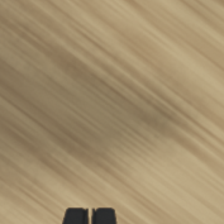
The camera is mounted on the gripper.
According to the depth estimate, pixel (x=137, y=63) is 17.2 centimeters from the camera.
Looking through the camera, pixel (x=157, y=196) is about 18.4 centimeters away.
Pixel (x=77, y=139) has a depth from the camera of 17.9 centimeters.
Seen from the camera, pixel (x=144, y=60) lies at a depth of 17.2 centimeters.
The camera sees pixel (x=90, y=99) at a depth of 17.5 centimeters.
